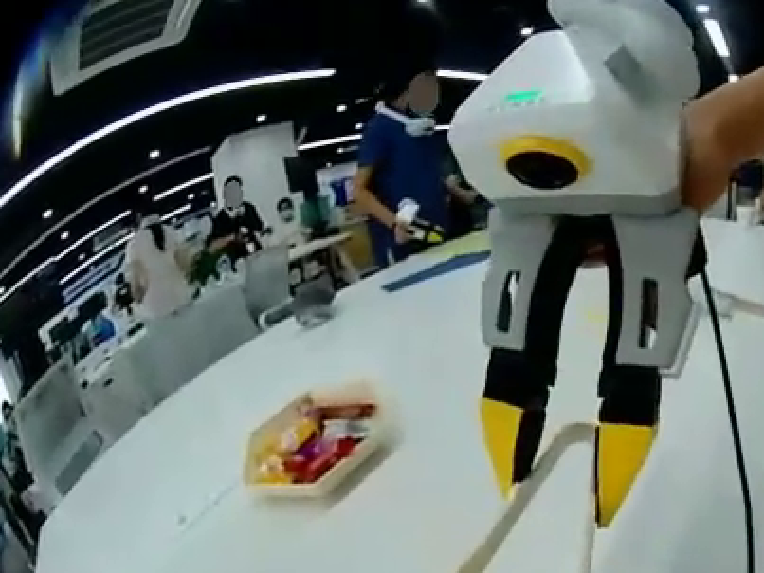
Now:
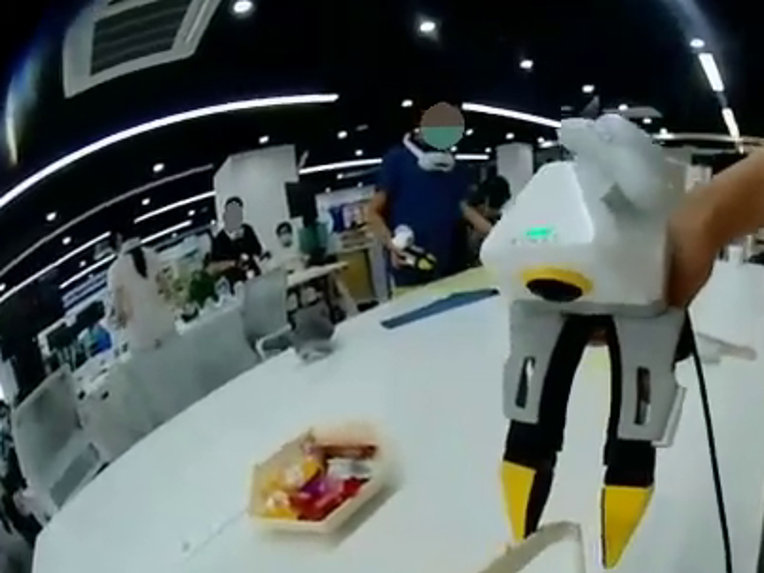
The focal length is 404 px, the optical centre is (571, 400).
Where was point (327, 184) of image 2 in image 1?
[327, 159]
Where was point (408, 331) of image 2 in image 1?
[408, 294]
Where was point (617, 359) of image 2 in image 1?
[617, 273]
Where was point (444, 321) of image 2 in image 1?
[447, 282]
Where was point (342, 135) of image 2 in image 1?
[341, 109]
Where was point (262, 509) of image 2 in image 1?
[256, 475]
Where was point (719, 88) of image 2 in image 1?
[725, 53]
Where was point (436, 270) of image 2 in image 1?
[441, 239]
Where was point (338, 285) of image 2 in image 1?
[341, 257]
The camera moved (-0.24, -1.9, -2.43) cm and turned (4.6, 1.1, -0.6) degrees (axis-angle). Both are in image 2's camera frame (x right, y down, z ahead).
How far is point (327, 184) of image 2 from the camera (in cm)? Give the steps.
Match in image 1: (327, 159)
Lens distortion: too large to triangulate
Depth by eye: about 428.2 cm
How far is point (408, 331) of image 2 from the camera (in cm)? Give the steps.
Match in image 1: (408, 294)
Lens distortion: too large to triangulate
Depth by eye: about 96.3 cm
